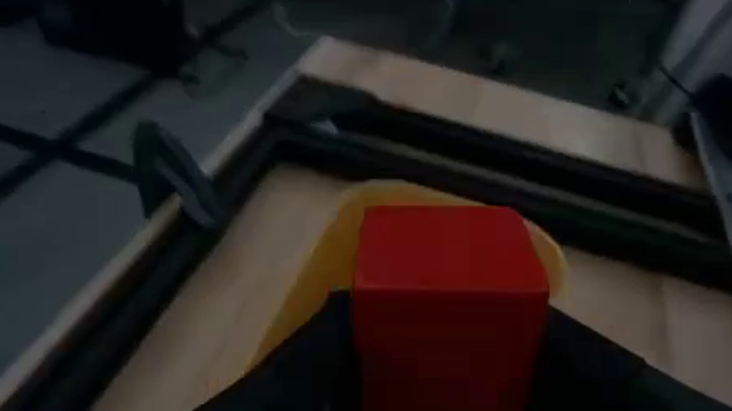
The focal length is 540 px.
Depth to the spot at pixel 500,32, please. [cm]
257.2 cm.
Any red cube in view? Reply YES or NO.
YES.
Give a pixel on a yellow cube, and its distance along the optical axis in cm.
Not visible.
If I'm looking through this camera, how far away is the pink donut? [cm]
Can't see any pink donut.
